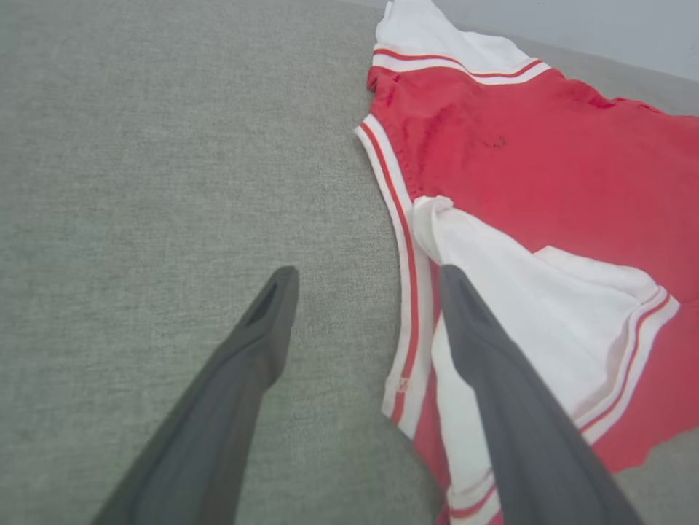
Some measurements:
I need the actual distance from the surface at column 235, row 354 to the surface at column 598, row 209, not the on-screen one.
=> That's roughly 9.6 inches.
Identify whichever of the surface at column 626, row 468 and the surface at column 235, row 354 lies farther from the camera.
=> That would be the surface at column 626, row 468.
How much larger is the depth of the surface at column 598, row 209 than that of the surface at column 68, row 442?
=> It's 3.7 inches farther away.
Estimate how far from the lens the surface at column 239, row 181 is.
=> Around 7.1 inches.
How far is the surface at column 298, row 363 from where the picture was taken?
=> 5.8 inches or so.
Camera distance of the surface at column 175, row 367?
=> About 5.5 inches from the camera.
